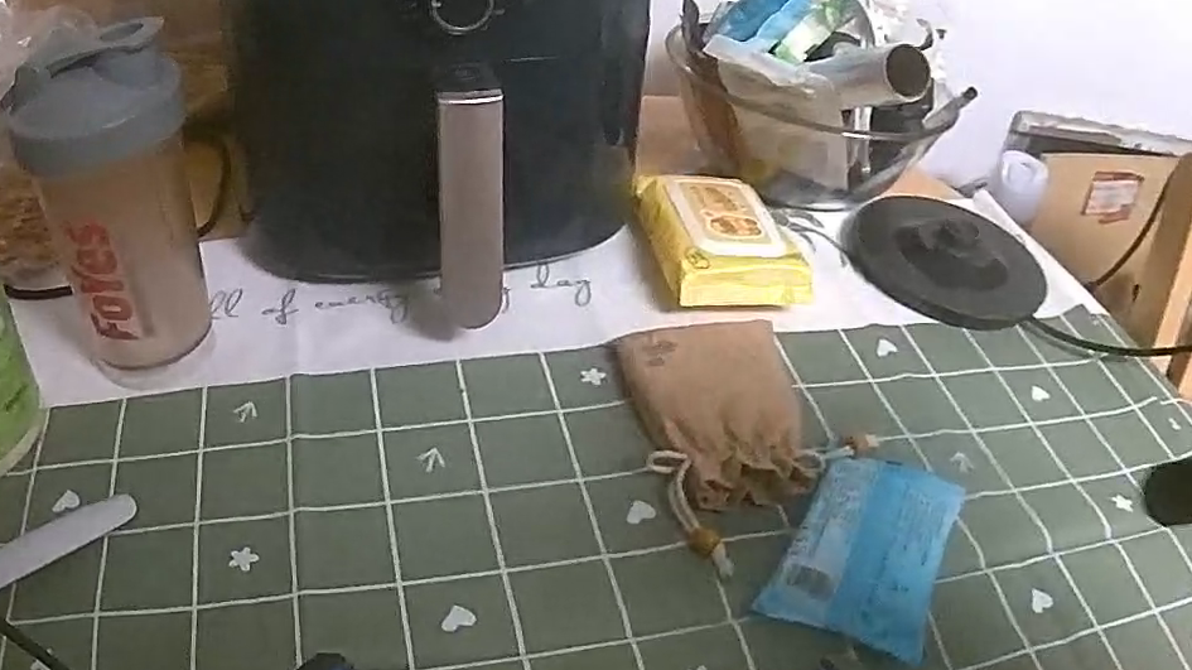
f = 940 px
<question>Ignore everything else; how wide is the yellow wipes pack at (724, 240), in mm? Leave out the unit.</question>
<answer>95</answer>
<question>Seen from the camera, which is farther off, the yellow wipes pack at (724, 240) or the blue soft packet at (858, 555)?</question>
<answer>yellow wipes pack</answer>
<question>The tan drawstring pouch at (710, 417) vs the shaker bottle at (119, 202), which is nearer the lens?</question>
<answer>shaker bottle</answer>
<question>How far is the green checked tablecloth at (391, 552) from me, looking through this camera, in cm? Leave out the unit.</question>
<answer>43.1</answer>
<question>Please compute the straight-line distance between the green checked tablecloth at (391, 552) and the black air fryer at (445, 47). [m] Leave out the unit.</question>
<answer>0.255</answer>
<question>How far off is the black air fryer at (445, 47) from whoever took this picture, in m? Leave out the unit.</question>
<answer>0.445</answer>
